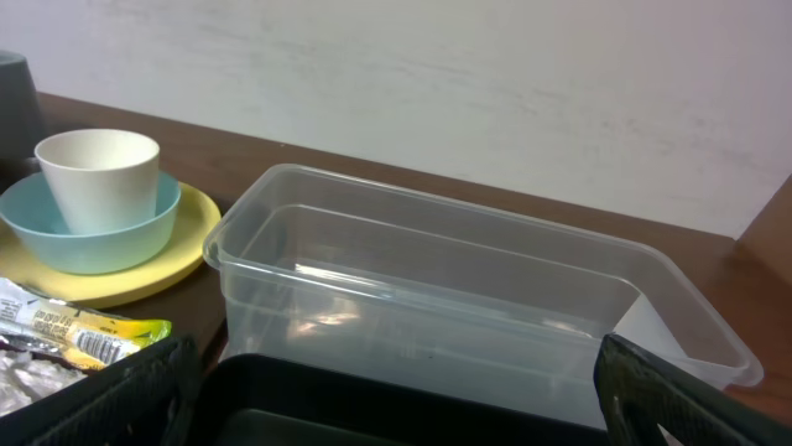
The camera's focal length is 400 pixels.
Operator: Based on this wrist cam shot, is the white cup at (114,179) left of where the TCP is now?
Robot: yes
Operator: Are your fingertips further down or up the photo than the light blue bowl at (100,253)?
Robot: down
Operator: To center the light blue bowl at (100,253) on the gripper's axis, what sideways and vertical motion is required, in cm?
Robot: 21.5 cm to the left and 7.1 cm down
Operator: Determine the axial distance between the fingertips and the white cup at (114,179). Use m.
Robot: 0.198 m
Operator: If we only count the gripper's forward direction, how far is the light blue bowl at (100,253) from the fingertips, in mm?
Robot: 182 mm
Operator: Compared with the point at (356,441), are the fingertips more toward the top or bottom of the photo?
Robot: top
